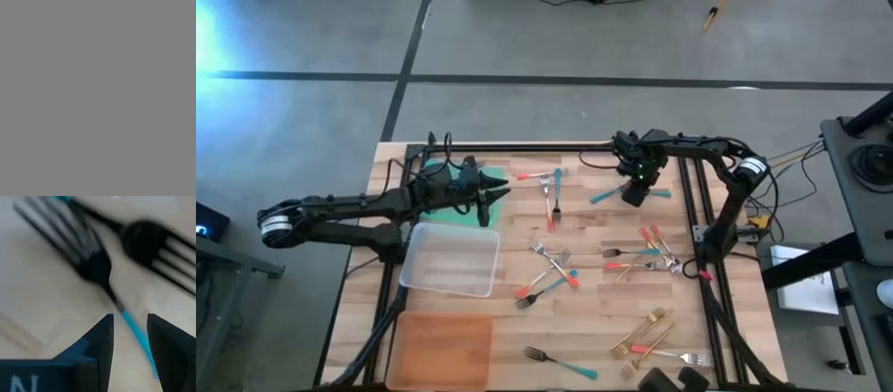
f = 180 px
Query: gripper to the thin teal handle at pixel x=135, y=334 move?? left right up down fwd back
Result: Right by 0.1 inches, down by 0.9 inches and forward by 0.8 inches
